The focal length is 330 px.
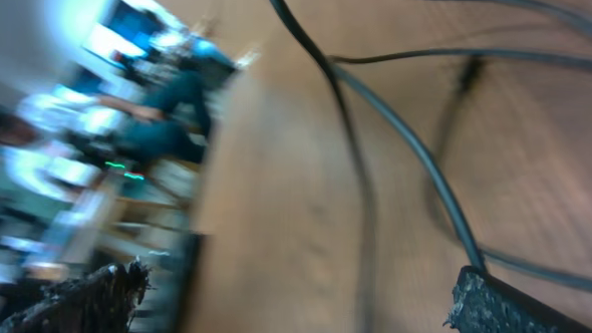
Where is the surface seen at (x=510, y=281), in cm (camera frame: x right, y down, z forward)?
(9.7, 5.2, 14.6)

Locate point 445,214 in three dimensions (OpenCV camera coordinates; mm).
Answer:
(85, 27, 186)

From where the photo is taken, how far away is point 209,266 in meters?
0.372

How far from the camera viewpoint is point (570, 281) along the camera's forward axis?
13.1 centimetres

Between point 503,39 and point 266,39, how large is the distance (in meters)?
0.495

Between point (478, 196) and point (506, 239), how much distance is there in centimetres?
2.8

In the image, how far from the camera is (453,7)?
264mm

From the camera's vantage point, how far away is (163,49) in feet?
8.461

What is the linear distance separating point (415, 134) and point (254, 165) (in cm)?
22.4

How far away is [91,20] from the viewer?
94.37 inches

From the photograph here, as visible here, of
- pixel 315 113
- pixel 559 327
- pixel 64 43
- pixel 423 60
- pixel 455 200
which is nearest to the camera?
pixel 559 327

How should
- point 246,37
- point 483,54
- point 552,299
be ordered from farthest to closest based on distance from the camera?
point 246,37
point 483,54
point 552,299

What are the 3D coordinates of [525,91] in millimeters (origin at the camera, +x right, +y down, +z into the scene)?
(131, -43, 183)

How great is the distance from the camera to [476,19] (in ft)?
0.782

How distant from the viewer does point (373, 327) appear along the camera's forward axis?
0.187m

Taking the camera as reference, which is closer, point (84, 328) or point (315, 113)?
point (84, 328)

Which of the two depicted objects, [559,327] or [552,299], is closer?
[559,327]

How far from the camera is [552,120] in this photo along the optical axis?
0.165 m

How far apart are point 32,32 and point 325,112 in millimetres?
2887

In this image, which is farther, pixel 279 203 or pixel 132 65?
pixel 132 65

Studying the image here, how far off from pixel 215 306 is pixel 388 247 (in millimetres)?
202

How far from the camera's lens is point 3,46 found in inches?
89.68

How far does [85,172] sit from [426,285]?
4.600 ft
